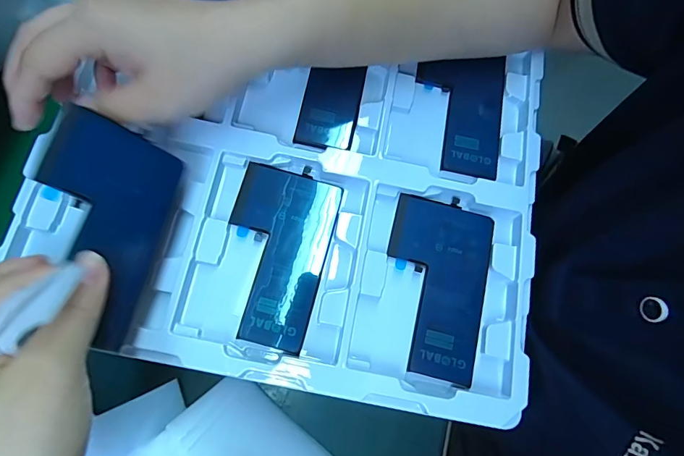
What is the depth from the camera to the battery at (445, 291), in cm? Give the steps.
Edge pixels: (447, 204), (420, 375)
True span parallel to the image plane ≈ 10.9 cm
Apparent span = √((447 - 420)² + (375 - 204)²) = 173 px
Focal length ≈ 420 px
Distance = focal length · true span / apparent span = 420 · 10.9 / 173 = 26.5 cm
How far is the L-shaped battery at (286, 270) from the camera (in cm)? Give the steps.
Edge pixels: (295, 172), (249, 343)
True span parallel to the image plane ≈ 11.0 cm
Apparent span = √((295 - 249)² + (343 - 172)²) = 177 px
Distance = focal length · true span / apparent span = 420 · 11.0 / 177 = 26.1 cm
